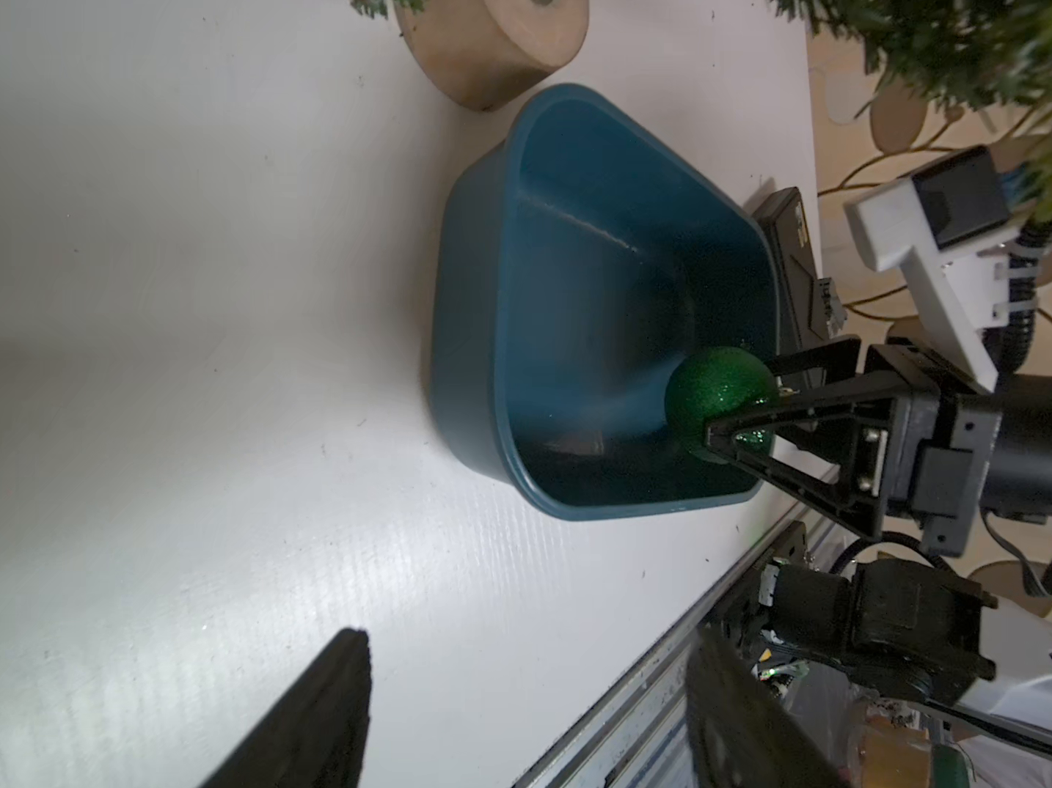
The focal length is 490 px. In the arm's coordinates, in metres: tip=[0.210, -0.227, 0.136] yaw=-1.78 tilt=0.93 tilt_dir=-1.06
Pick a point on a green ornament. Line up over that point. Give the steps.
Green ornament: at (714, 386)
Where the gripper would land: (295, 543)
Offset right in the picture ≈ 0.188 m
Offset up in the picture ≈ 0.059 m
Picture right, in the arm's axes = (cos(yaw), sin(yaw)) = (cos(-1.78), sin(-1.78)) = (-0.208, -0.978)
Picture up, in the arm's axes = (-sin(yaw), cos(yaw)) = (0.978, -0.208)
Move = offset right × picture right + offset up × picture up = 0.188 × (-0.208, -0.978) + 0.059 × (0.978, -0.208) = (0.019, -0.196) m
Goal = tip + move = (0.210, -0.227) + (0.019, -0.196) = (0.229, -0.423) m
Length of the move = √(0.019² + (-0.196)²) = 0.197 m
Lined up already (within 0.02 m)? 0.197 ≥ 0.02, so no
